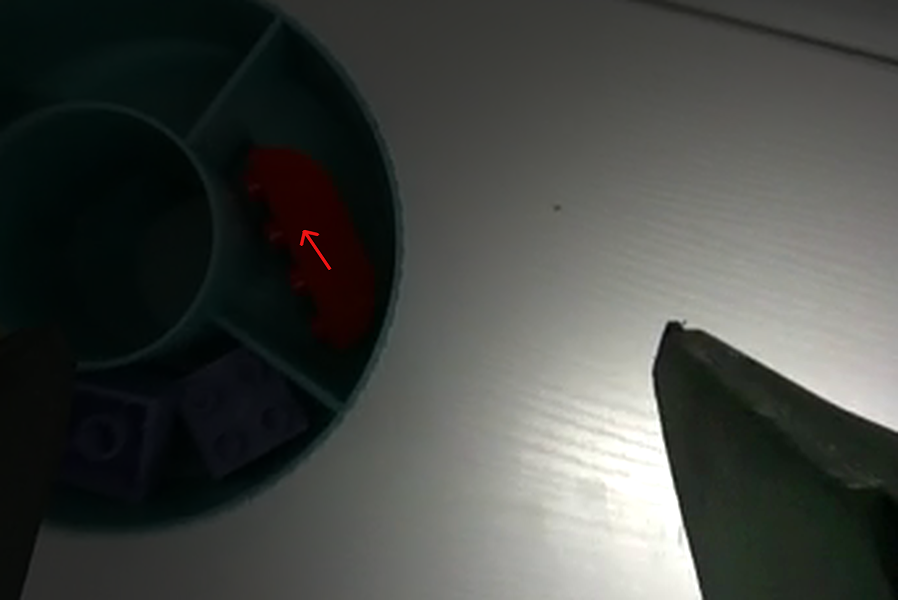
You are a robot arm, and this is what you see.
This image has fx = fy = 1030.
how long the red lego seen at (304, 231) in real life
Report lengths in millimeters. 64 millimeters.
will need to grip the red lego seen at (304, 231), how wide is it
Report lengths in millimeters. 23 millimeters.
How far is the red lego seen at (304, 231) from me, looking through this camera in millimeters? 313 millimeters.
